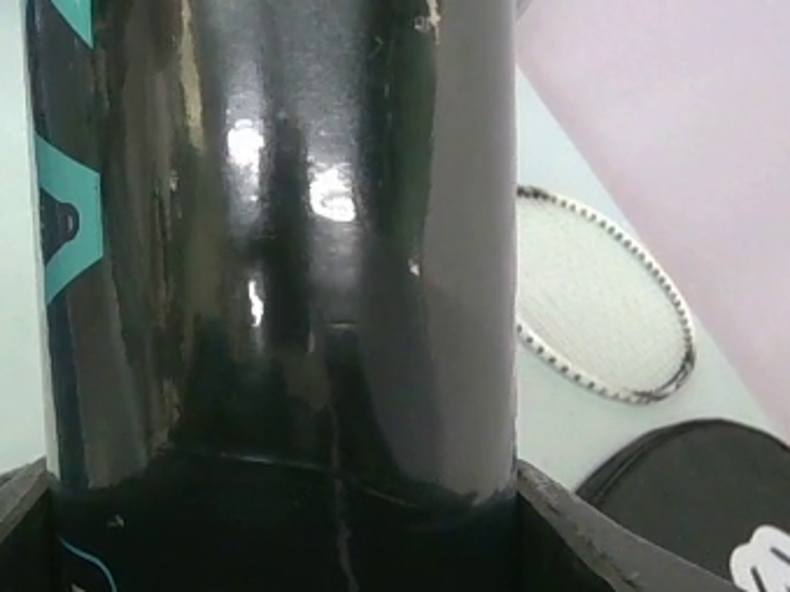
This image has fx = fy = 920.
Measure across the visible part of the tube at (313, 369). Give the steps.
Real span ≈ 5.7 cm
Opposite edges: (50, 372), (511, 368)
Span in the image = √((511 - 50)² + (372 - 368)²) = 461 px
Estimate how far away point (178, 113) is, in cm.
9.7
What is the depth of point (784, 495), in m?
0.586
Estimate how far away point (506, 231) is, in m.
0.113
